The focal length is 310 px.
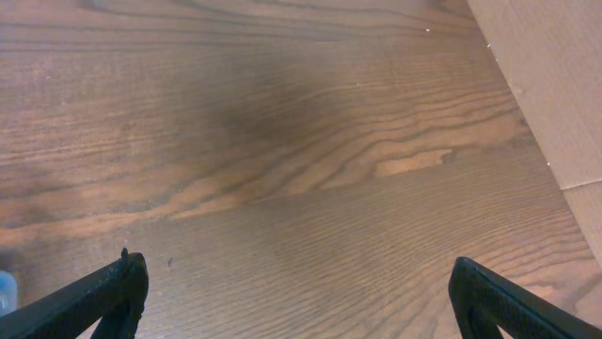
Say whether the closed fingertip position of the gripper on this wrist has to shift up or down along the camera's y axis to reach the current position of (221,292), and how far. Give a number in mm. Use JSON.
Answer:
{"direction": "down", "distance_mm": 77}

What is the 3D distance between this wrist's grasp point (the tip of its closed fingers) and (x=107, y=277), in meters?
0.05

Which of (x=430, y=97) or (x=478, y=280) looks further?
(x=430, y=97)

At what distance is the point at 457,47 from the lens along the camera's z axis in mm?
466

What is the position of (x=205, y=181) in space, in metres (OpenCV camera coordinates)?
(-0.093, 0.013, 0.304)

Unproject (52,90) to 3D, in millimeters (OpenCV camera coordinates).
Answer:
(-241, -76, 296)

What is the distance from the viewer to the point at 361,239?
32.5 centimetres

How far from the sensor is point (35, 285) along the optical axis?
243 millimetres

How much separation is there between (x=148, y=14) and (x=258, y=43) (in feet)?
0.42

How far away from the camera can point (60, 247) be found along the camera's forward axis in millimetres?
256

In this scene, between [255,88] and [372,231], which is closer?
[372,231]

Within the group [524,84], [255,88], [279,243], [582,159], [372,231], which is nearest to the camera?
[279,243]

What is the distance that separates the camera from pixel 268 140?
33.6 cm

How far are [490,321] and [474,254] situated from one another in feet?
1.04

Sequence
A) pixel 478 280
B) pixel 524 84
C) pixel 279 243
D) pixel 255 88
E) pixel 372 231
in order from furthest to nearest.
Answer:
pixel 524 84 → pixel 255 88 → pixel 372 231 → pixel 279 243 → pixel 478 280

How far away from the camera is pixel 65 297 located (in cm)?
6.4

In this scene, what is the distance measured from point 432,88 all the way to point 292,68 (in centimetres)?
20.0

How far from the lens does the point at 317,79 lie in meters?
0.38

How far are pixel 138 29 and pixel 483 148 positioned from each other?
454mm

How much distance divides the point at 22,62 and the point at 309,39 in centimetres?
31.0

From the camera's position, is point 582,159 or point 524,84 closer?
point 582,159

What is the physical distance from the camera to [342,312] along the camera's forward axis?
0.969ft

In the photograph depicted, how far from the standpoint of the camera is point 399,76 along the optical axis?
414 millimetres

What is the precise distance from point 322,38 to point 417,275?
1.025 feet

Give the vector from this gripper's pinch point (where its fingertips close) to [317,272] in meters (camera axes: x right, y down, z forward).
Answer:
(0.019, 0.068, 0.207)

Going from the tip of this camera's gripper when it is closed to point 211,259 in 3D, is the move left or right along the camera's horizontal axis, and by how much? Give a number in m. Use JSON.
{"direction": "left", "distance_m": 0.081}

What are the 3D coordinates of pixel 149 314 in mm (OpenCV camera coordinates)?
(-126, 123, 256)
